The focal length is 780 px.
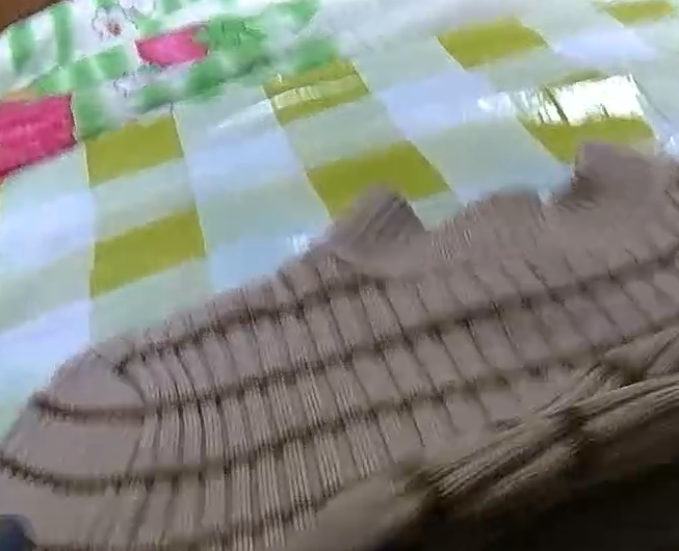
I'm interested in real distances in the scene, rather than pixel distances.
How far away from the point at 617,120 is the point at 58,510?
30.5 cm

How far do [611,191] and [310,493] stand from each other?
182 mm

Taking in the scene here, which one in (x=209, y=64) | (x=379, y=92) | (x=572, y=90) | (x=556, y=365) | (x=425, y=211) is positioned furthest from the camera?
(x=209, y=64)

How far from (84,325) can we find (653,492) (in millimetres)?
231

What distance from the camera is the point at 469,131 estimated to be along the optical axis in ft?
1.254

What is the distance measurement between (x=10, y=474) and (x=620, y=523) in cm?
18.5

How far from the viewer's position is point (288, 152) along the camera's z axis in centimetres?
40.2

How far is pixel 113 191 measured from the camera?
0.405 metres

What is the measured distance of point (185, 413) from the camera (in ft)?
0.783

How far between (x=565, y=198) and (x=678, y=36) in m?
0.189

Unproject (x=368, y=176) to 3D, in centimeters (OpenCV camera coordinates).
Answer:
(1.5, -4.7, 36.7)

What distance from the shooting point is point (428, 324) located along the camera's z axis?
0.832ft

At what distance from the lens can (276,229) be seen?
1.118 feet

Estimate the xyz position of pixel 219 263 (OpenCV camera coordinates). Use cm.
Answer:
(-5.0, -0.5, 32.5)

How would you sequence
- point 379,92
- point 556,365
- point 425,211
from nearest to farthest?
point 556,365 → point 425,211 → point 379,92

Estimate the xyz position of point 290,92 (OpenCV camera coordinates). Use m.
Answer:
(-0.026, -0.108, 0.449)

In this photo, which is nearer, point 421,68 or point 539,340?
point 539,340

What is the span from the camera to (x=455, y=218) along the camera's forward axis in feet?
0.981

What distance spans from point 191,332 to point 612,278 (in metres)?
0.150

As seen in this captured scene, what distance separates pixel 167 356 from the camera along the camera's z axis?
0.860 ft

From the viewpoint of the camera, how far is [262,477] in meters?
0.211

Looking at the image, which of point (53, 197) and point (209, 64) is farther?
point (209, 64)

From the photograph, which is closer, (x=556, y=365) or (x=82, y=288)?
(x=556, y=365)
